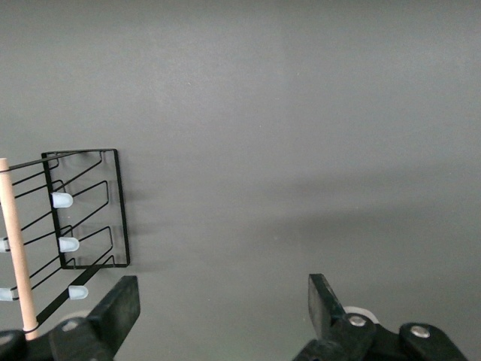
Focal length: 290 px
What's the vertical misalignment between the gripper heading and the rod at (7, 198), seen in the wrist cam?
0.030 metres up.

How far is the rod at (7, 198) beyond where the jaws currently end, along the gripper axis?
0.167 metres.

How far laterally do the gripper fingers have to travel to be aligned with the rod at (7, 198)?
0.257 metres to the left.

